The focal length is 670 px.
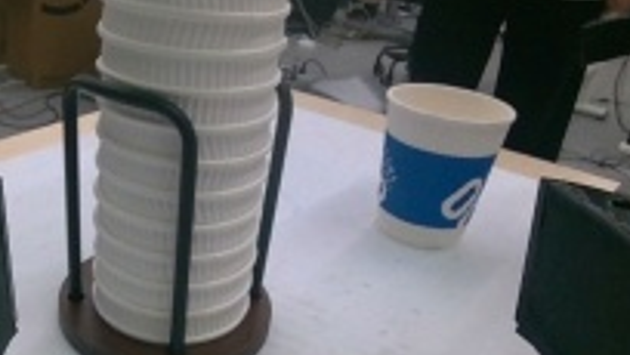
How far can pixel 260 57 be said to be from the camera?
260 millimetres

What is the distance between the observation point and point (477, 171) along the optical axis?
43.2 cm

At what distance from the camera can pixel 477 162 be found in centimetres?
42.8

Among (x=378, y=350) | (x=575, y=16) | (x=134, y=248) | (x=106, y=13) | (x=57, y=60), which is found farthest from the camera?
(x=57, y=60)

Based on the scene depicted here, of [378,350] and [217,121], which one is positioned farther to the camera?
[378,350]

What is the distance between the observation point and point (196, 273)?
285 mm

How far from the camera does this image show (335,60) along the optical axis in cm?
368.8

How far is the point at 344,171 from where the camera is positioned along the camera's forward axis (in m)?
0.560

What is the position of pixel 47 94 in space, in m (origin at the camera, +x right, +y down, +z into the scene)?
(-1.067, -0.336, 2.567)

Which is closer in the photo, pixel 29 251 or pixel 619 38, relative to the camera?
pixel 29 251

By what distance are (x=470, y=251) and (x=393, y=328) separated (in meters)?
0.121

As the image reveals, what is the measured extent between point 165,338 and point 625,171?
8.861 feet

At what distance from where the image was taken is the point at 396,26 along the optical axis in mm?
4558

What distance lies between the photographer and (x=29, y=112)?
2350mm

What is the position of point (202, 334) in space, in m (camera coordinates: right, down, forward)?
(-0.052, 0.072, 0.301)

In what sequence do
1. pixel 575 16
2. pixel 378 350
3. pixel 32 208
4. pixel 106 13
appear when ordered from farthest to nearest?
pixel 575 16, pixel 32 208, pixel 378 350, pixel 106 13

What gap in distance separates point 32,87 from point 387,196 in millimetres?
2473

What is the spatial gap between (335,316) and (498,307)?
0.102 m

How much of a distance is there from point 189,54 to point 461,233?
27.6 cm

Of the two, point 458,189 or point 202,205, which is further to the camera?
point 458,189

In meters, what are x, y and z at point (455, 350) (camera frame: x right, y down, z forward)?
(0.070, 0.089, 0.355)

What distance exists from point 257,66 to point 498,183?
0.374 m

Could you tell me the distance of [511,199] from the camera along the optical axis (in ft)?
1.842
